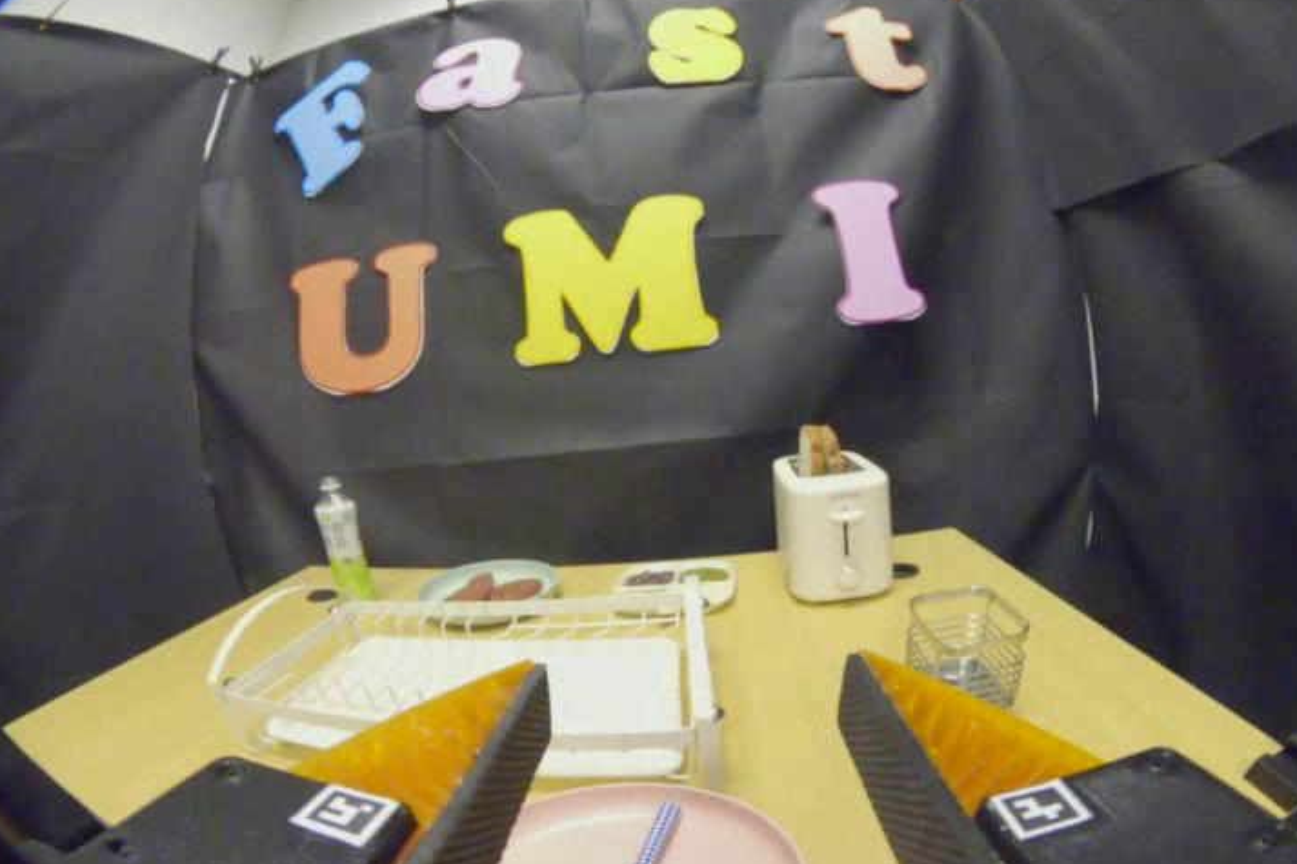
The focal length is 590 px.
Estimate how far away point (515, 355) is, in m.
0.925
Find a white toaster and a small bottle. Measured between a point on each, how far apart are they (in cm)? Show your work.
White toaster: pixel (837, 502), depth ~ 61.8 cm
Small bottle: pixel (337, 512), depth ~ 66.6 cm
Gap across the image ~ 62.8 cm
Depth gap = 66.6 - 61.8 = 4.8 cm
Distance = sqrt(gap across the image**2 + depth gap**2) = sqrt(62.8**2 + 4.8**2) = 63.0 cm
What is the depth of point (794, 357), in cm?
92.8
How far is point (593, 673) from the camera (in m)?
0.492
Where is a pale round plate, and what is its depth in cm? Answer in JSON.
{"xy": [741, 863], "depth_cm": 23.5}
